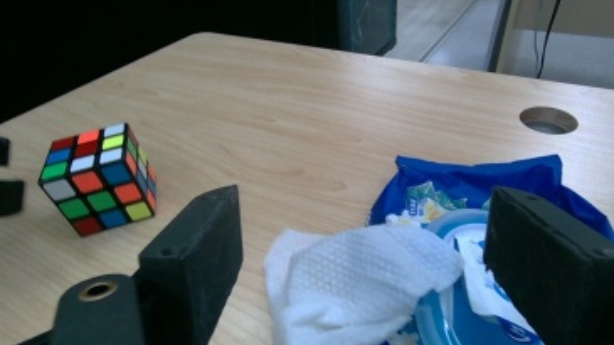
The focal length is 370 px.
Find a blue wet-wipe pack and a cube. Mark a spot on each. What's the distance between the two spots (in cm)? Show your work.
Blue wet-wipe pack: pixel (433, 189), depth ~ 24.3 cm
Cube: pixel (98, 177), depth ~ 25.2 cm
Gap in the image plane ~ 23.0 cm
Depth gap = 25.2 - 24.3 = 0.9 cm
Total distance = sqrt(gap in the image plane**2 + depth gap**2) = sqrt(23.0**2 + 0.9**2) = 23.0 cm
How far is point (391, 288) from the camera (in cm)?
16.2
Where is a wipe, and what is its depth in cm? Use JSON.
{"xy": [350, 278], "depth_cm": 18.3}
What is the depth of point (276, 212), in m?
0.281
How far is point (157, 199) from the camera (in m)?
0.304
